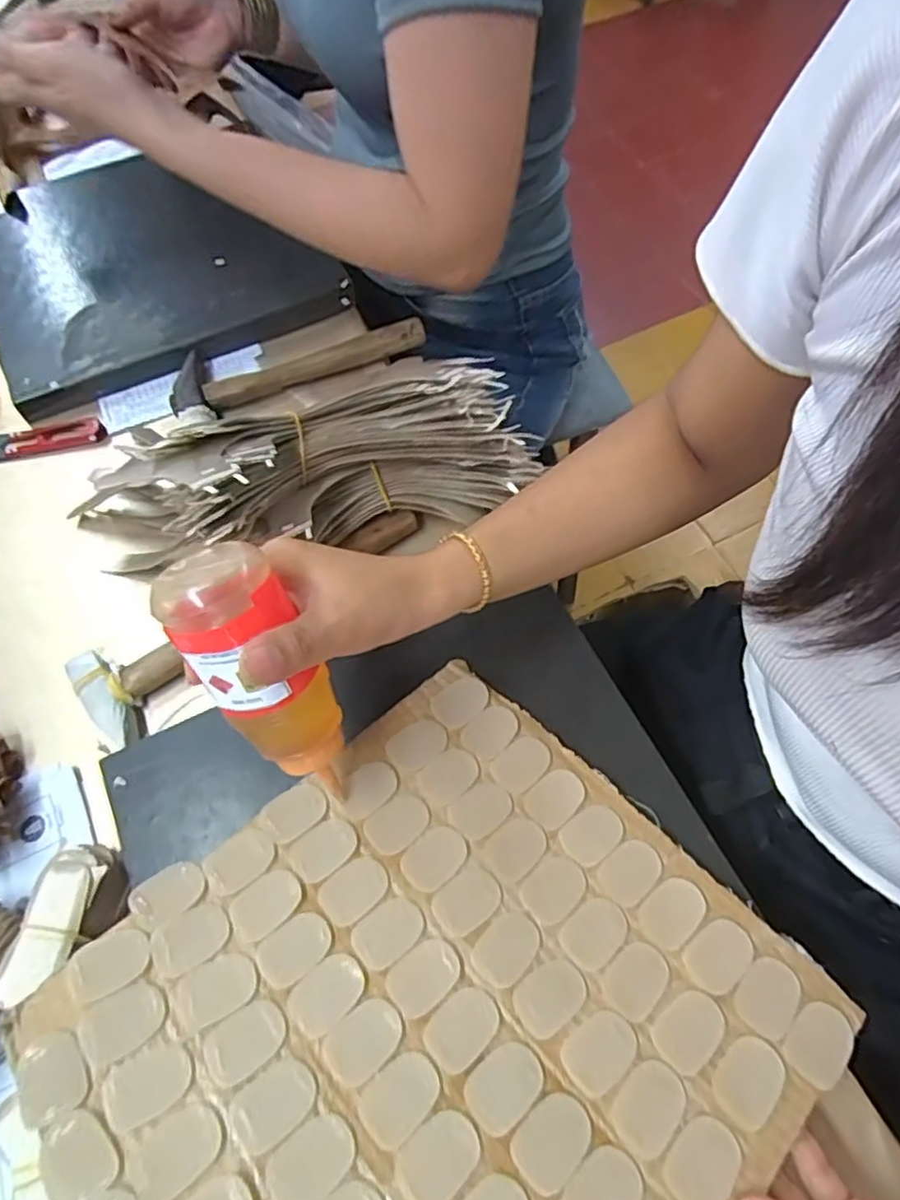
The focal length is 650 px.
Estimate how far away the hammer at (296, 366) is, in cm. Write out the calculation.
Opposite edges: (171, 395), (423, 344)
Physical span parallel to the image plane: about 22.1 cm
Span in pixels = sqrt((423 - 171)^2 + (395 - 344)^2) = 257 px
Distance = focal length * physical span / span in pixels = 650 * 22.1 / 257 = 55.9 cm
